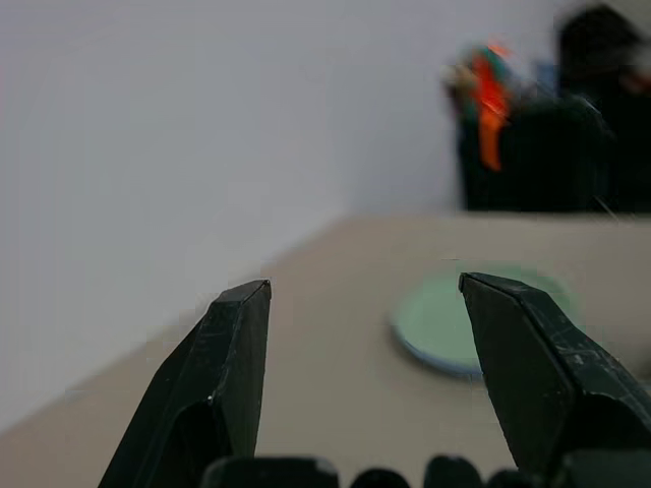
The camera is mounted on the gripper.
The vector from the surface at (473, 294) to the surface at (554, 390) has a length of 3.7 centimeters.
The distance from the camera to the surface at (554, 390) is 6.5 centimeters.
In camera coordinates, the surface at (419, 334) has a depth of 46.3 centimeters.
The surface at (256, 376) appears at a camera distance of 8.3 centimeters.
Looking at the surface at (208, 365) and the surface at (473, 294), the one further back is the surface at (473, 294).
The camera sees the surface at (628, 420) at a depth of 6.0 centimeters.
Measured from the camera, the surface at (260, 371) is 8.9 centimeters away.
